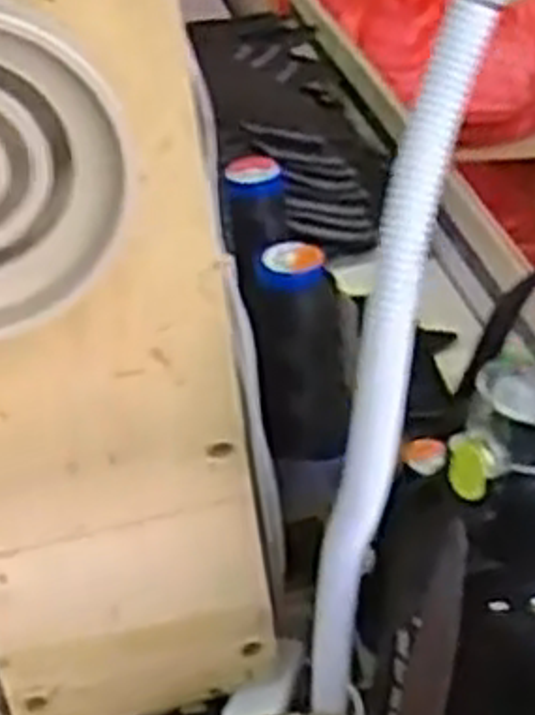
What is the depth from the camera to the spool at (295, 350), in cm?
58.5
